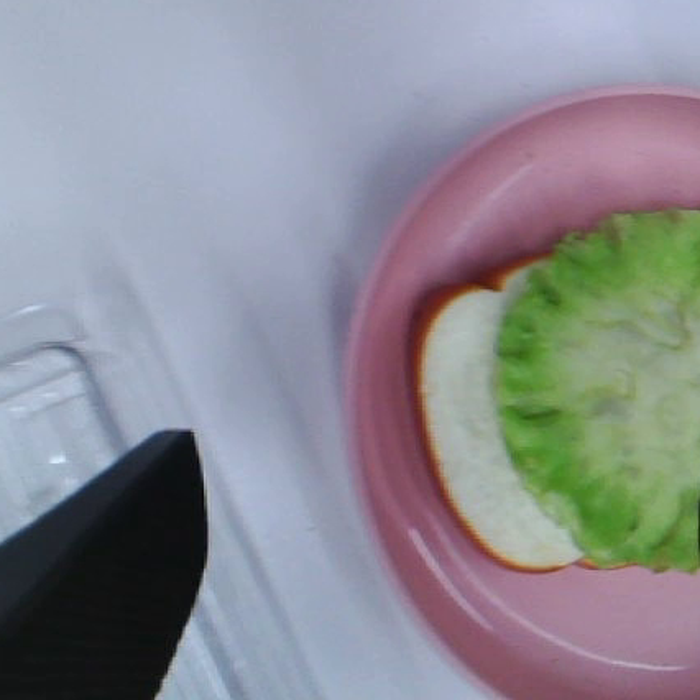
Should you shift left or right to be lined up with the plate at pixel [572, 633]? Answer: right
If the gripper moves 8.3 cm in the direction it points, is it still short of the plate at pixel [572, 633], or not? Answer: yes
